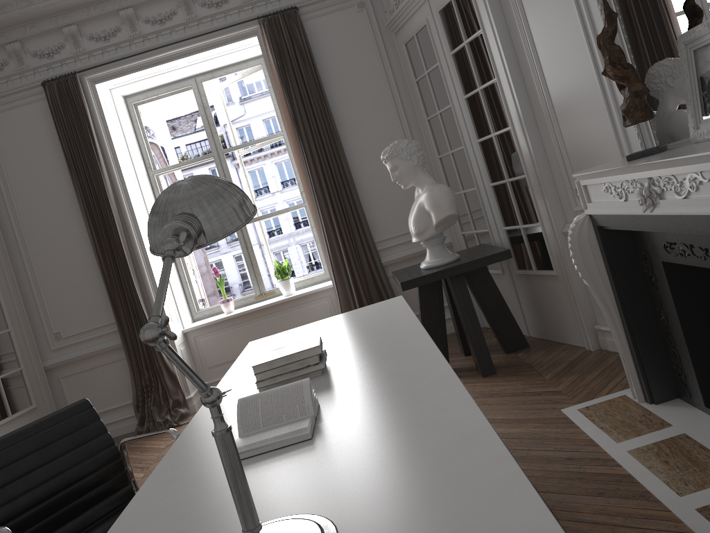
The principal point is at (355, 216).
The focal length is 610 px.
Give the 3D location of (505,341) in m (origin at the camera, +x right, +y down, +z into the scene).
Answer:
(1.06, 0.88, 4.32)

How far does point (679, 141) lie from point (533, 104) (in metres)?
1.24

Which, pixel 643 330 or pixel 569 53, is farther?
pixel 569 53

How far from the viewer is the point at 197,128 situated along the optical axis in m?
8.88

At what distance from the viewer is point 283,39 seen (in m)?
5.29

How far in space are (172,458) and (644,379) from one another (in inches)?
86.2

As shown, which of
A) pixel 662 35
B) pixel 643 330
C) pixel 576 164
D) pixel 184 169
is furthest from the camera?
pixel 184 169

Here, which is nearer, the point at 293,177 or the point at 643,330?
the point at 643,330

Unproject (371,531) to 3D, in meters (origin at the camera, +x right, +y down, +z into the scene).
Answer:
(0.03, 0.54, 1.05)

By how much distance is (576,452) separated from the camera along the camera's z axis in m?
2.66

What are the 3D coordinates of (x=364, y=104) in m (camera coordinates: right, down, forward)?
(0.08, -0.99, 5.41)

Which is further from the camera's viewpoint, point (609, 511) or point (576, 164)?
point (576, 164)

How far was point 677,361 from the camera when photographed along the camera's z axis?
2.75 meters

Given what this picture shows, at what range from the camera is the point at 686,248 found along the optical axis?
94.0 inches

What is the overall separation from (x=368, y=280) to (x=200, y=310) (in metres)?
1.97

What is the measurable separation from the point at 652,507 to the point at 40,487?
2.04 metres

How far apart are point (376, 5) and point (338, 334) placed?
11.5 ft

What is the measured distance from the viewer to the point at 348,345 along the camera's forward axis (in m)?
2.57

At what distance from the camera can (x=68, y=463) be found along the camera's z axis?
6.67ft

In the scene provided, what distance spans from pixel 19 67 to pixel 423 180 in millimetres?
3692

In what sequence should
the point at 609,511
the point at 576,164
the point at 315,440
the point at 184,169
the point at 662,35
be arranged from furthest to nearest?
the point at 184,169 → the point at 576,164 → the point at 662,35 → the point at 609,511 → the point at 315,440

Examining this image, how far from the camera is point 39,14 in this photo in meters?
5.17

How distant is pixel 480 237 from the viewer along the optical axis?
4884 mm
